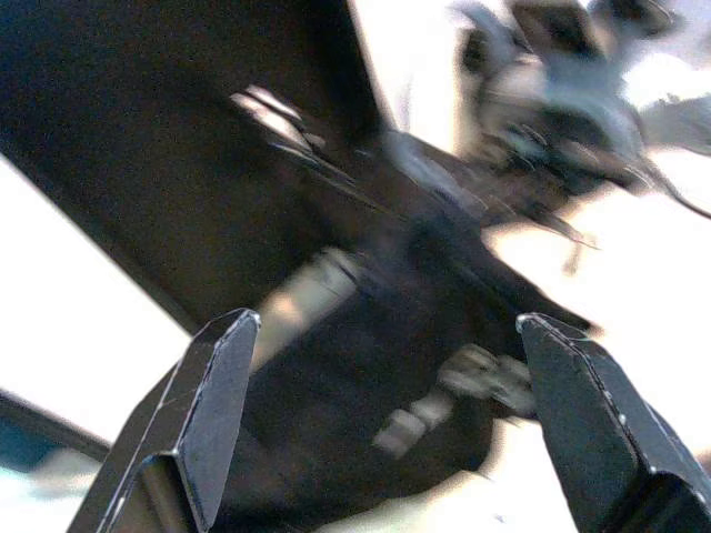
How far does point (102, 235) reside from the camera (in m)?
0.886

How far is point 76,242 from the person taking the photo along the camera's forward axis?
86.5 centimetres

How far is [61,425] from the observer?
945 millimetres

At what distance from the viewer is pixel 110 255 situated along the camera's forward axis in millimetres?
904

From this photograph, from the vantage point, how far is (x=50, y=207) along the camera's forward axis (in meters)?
0.826

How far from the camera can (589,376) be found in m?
0.084

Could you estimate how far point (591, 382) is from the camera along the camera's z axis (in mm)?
83
